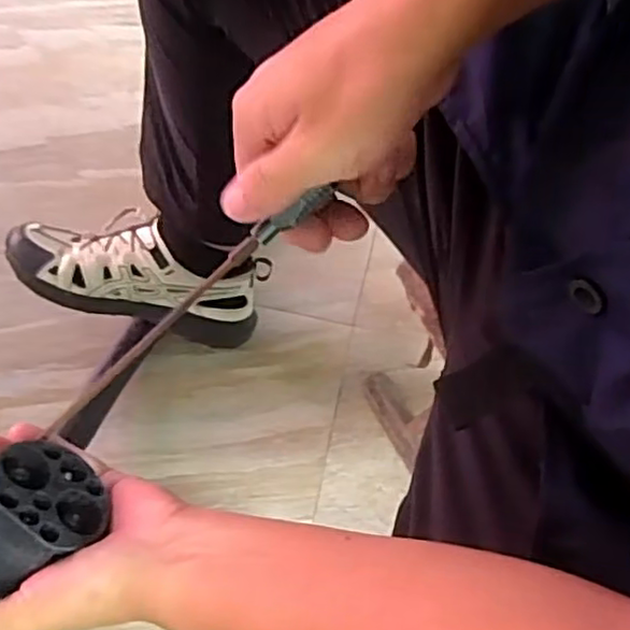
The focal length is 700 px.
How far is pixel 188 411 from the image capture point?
2.797 ft

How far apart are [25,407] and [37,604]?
1.914ft

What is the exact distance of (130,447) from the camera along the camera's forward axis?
826 mm

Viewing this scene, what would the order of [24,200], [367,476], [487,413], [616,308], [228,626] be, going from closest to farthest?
[616,308] < [228,626] < [487,413] < [367,476] < [24,200]

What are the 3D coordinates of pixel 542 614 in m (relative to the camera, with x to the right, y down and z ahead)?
(0.089, 0.118, 0.262)

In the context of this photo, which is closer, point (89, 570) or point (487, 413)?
point (89, 570)

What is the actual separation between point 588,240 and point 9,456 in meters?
0.287

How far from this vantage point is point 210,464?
81.9 cm

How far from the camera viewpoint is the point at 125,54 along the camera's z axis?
3.468ft

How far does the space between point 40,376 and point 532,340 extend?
71.0 cm

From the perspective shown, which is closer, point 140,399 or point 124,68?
point 140,399

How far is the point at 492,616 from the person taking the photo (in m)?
0.261

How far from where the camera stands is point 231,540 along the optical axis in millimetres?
321

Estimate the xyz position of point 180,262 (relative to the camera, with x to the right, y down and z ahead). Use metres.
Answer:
(-0.141, -0.050, 0.754)

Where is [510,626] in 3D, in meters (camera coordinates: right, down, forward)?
(0.076, 0.121, 0.257)

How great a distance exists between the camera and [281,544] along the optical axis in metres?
0.313

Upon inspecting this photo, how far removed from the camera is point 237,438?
0.837 meters

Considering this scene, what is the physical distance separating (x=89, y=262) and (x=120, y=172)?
0.261 meters

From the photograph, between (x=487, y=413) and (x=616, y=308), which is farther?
(x=487, y=413)

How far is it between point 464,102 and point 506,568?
9.40 inches

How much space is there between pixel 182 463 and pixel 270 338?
191 mm

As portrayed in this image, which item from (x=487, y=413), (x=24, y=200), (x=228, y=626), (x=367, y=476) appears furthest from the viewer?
(x=24, y=200)

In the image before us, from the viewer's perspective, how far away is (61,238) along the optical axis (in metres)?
0.787
